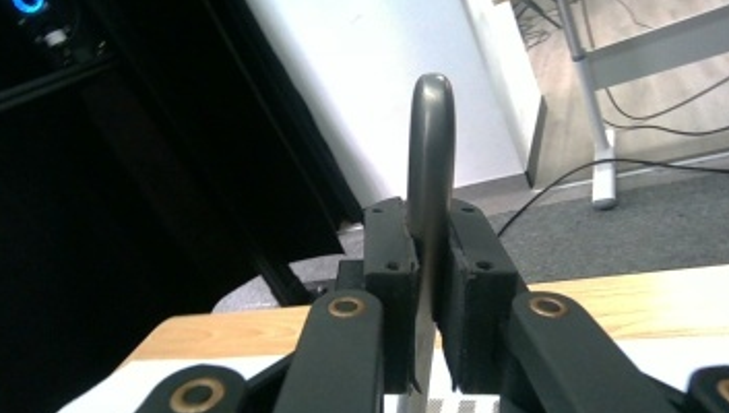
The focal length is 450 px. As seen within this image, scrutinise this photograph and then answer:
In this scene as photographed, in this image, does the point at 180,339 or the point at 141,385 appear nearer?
the point at 141,385

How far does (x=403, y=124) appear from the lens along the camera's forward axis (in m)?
1.766

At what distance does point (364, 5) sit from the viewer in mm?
1566

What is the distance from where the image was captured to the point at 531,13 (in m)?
3.507

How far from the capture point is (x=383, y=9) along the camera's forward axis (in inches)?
60.87

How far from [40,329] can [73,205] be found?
336 millimetres

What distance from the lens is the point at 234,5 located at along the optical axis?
1.664m

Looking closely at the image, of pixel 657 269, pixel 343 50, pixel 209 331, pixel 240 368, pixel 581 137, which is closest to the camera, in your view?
pixel 240 368

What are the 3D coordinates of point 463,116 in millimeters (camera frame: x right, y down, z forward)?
(367, -332, 1648)

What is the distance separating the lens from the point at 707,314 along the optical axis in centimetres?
27.5

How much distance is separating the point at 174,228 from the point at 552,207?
1279 millimetres

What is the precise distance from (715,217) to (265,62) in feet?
5.103

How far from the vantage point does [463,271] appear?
0.079 meters

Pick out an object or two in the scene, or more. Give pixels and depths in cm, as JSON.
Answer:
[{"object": "table knife", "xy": [426, 170], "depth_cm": 8.8}]

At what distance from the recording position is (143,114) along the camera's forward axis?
143.6cm

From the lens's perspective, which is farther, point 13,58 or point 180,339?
point 13,58

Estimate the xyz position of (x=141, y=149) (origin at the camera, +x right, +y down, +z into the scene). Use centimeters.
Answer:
(-70.2, -17.9, 143.8)

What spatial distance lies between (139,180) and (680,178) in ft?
5.523
